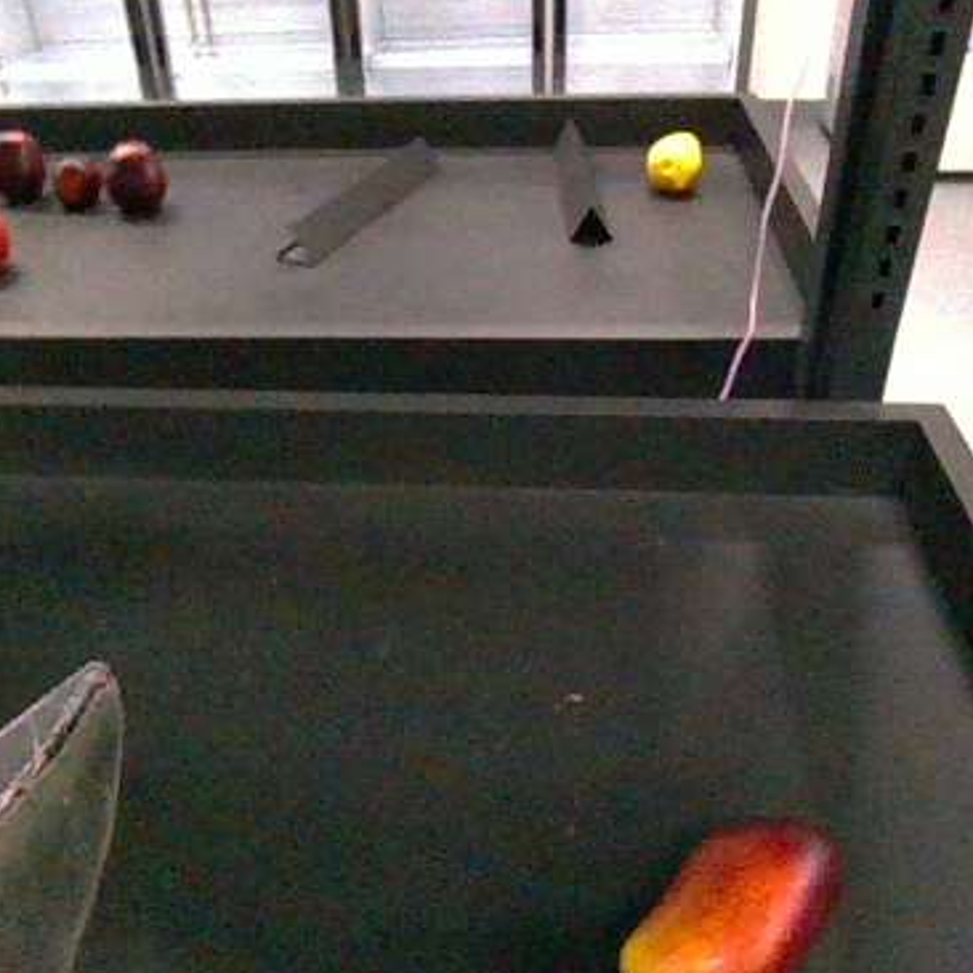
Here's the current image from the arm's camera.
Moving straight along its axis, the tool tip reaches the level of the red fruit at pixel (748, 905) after 23.2 centimeters.
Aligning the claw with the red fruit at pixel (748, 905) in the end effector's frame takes 11.5 centimeters right and 32.8 centimeters down.
